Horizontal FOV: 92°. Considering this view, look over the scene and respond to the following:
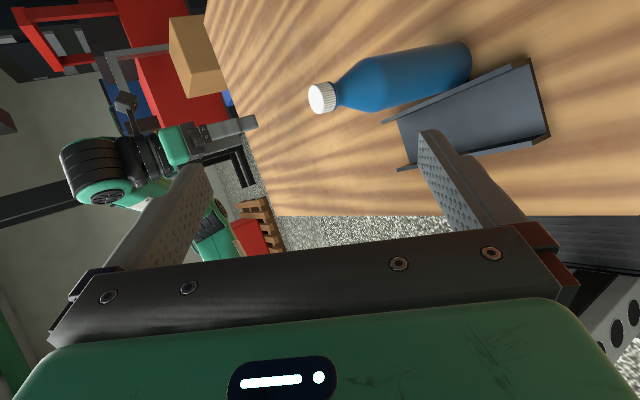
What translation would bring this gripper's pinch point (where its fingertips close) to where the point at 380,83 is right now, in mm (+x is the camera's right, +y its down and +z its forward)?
(69, -104, 165)

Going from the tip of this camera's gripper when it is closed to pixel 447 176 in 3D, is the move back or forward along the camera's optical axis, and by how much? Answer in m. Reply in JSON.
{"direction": "back", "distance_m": 0.043}

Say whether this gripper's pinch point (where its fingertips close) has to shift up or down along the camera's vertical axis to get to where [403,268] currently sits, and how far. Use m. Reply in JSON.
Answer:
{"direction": "down", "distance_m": 0.035}

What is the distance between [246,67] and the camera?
104.2 centimetres

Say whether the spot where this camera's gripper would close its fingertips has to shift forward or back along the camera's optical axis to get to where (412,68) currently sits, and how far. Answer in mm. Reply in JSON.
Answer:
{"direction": "forward", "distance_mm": 182}

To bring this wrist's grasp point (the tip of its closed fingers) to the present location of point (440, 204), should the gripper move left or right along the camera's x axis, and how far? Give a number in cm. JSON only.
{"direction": "right", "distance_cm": 5.6}

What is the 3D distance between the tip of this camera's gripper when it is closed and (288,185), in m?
0.942

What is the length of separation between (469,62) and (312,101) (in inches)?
8.40

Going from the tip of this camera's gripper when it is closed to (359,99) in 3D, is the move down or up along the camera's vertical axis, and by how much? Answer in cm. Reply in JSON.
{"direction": "up", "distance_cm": 8.8}

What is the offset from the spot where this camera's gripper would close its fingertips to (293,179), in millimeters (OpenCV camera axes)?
(-83, -49, 876)

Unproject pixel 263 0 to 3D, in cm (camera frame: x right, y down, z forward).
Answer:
(-14.3, -50.4, 78.8)

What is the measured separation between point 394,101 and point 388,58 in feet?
0.150

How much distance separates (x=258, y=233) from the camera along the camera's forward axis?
4453 mm

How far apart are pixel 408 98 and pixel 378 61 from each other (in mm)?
59

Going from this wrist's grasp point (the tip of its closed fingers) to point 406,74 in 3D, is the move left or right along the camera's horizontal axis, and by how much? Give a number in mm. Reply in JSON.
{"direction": "right", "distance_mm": 100}

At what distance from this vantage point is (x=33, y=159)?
5.652 meters

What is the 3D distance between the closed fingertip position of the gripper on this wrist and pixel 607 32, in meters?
0.319

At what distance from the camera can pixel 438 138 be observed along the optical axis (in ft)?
0.469

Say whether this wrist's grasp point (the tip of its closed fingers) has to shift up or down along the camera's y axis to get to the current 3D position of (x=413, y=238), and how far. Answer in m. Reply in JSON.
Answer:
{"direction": "down", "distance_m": 0.029}

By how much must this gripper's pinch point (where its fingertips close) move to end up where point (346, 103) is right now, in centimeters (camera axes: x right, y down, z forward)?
(3.4, -8.5, 17.2)
